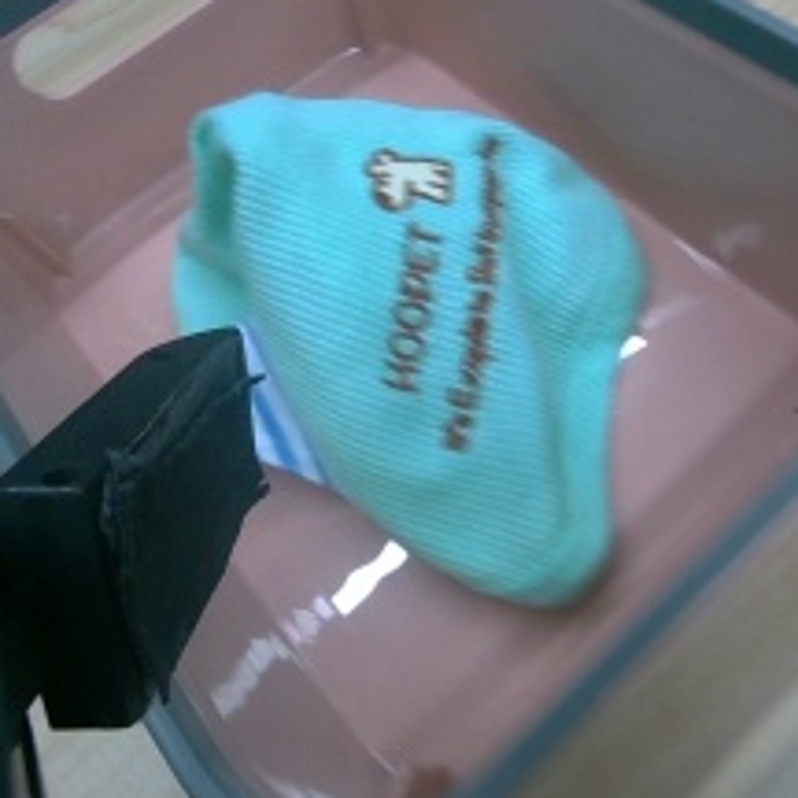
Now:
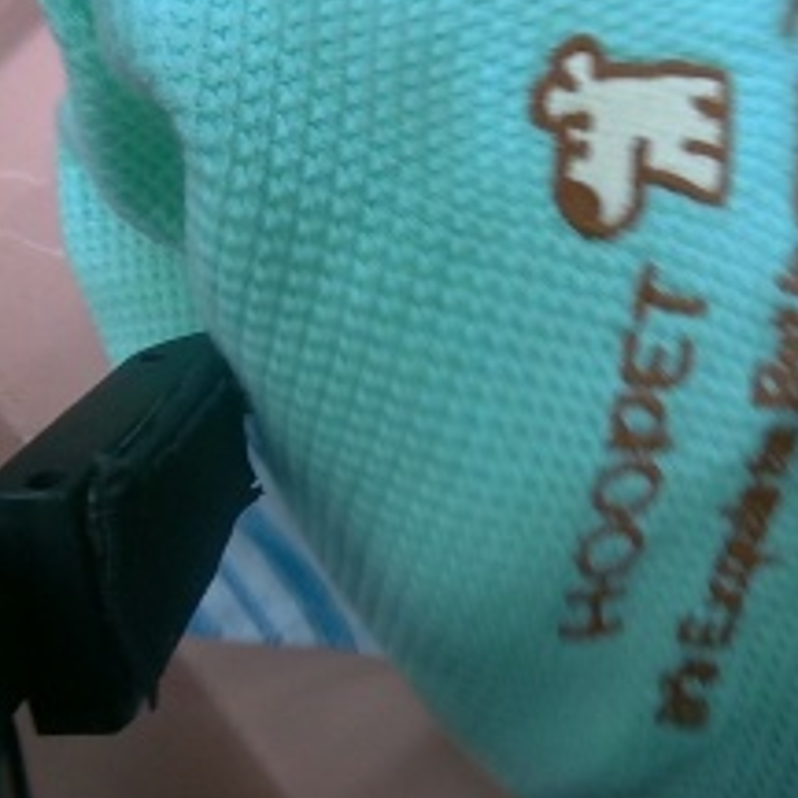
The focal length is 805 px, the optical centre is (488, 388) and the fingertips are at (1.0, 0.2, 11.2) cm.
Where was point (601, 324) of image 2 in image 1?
[394, 242]
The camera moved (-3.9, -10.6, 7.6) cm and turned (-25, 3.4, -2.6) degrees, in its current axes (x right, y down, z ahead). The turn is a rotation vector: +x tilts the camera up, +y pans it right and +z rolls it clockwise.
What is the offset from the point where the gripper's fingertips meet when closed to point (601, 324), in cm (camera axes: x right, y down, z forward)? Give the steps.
Match in image 1: (394, 242)
Lens distortion: small
Corrected for the turn = (394, 242) rotated by (25, -3.4, 2.6) degrees = (337, -192)
Disparity in y = -192 - 324 = -516 px
Pixels from centre = -192 - 388 = -580 px
Depth = (focal length * move down - pixels from centre * move ahead) / disparity = (805 * (-10.6) - (-580) * 7.6) / (-516) = (-8533 - (-4408)) / (-516) = -4125 / (-516) = 8.0 cm
Right of the camera = (x - centre x) * depth / focal length = (601 - 488) * 8.0 / 805 = 1.1 cm
Down from the camera = (y - centre y) * depth / focal length = (324 - 388) * 8.0 / 805 = -0.6 cm
From the fingertips = (right, down, depth) - fingertips = (1.1, -0.6, 8.0) - (1.0, 0.2, 11.2) = (0.1, -0.8, -3.2) cm
Is that point where the fingertips would close? maybe
